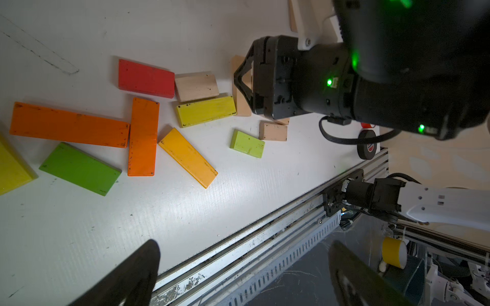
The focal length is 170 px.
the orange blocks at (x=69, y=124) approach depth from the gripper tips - 4 in.
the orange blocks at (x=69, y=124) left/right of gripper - Left.
